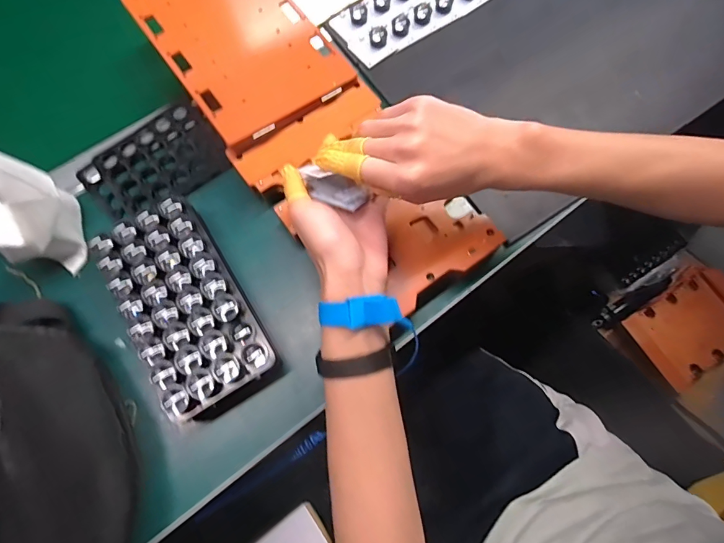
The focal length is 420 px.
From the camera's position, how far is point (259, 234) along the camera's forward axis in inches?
18.23

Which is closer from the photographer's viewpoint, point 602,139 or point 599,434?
point 602,139

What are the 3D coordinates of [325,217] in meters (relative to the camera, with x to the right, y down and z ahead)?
(-0.028, -0.042, 0.325)

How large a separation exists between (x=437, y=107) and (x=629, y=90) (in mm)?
327

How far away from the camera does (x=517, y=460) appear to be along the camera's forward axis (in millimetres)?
509

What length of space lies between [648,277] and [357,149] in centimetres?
90.4

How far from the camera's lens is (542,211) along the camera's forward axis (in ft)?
1.456

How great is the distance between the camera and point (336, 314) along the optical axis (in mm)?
317

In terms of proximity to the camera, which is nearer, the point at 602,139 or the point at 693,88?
the point at 602,139

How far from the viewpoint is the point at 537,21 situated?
21.70 inches

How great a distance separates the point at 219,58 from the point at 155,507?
1.435 feet

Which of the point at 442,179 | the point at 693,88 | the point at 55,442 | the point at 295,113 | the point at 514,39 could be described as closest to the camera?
the point at 442,179

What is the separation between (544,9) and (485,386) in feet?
1.651

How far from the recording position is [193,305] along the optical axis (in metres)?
0.373

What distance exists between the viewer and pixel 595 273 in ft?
3.160

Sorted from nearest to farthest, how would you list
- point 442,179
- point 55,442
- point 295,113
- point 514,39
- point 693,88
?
point 442,179 → point 55,442 → point 295,113 → point 693,88 → point 514,39

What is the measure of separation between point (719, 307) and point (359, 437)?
95.9 cm

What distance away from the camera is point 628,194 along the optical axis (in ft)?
1.101

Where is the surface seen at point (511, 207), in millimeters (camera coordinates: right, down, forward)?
(163, -69, 451)

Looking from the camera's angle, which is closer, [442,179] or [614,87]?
[442,179]

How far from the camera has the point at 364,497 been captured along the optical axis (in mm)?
307

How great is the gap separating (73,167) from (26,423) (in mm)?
270

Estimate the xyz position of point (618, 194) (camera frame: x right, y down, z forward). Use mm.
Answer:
(209, -62, 338)
